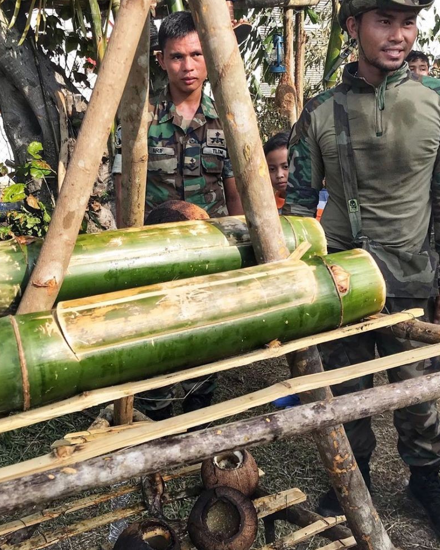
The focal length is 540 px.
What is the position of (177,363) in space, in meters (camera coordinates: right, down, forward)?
(-0.10, 0.21, 1.30)

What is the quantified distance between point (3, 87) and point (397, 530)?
4184mm

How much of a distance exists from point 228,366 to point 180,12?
238 cm

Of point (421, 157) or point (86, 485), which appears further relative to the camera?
point (421, 157)

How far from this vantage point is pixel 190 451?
121 centimetres

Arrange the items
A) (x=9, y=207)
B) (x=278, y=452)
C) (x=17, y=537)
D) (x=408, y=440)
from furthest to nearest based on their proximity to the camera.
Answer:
(x=9, y=207) → (x=278, y=452) → (x=408, y=440) → (x=17, y=537)

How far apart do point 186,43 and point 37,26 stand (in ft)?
4.96

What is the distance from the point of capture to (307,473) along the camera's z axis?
125 inches

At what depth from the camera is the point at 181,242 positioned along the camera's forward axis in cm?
148

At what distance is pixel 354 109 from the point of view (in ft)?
8.08

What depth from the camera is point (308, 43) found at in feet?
28.2

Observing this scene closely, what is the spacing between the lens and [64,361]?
45.3 inches

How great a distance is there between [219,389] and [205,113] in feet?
6.81

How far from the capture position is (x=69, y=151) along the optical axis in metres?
4.26

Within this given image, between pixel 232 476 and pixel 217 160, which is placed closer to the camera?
pixel 232 476

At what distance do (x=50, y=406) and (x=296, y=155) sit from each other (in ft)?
6.22

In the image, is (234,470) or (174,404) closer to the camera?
(234,470)

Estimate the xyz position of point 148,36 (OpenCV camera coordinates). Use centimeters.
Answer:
(-25, -84, 189)

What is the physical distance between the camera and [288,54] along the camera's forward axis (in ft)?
18.3

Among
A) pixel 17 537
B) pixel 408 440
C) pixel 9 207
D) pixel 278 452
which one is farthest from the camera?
pixel 9 207

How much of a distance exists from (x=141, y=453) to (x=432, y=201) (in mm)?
2006

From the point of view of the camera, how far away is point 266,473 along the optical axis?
3.15m

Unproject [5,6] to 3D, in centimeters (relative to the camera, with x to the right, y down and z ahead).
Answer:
(-167, -210, 418)
